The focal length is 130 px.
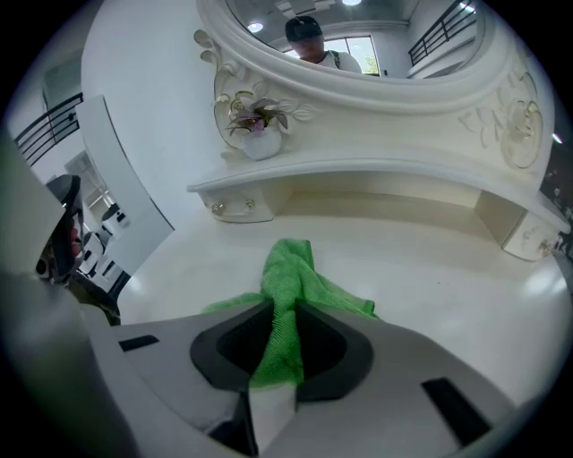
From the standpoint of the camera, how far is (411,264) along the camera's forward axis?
0.362 ft

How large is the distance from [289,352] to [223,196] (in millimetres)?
225

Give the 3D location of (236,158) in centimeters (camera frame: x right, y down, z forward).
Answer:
(-11.6, -17.0, 28.0)

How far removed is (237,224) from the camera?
0.243 m

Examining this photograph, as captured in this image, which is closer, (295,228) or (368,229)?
(368,229)

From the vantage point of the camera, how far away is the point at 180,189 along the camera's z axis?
1.770 ft

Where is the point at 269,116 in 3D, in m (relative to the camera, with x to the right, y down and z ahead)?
(-0.023, -0.156, 0.149)

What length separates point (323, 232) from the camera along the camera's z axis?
17.7 cm

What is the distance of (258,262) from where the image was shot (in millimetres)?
166

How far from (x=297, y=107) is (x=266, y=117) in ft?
0.220

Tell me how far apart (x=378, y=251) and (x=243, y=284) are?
0.158 meters

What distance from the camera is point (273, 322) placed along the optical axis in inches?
3.88

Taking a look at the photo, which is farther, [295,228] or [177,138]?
[177,138]

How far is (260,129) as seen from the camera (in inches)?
5.79

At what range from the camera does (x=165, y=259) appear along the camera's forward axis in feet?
0.729

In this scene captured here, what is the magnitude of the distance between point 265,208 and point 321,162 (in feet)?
0.376

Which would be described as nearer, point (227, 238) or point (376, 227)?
point (376, 227)

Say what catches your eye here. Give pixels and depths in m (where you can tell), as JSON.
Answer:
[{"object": "shelf", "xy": [358, 174], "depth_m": 0.209}, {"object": "white tabletop", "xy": [431, 267]}, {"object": "green cloth", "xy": [291, 266], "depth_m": 0.123}]
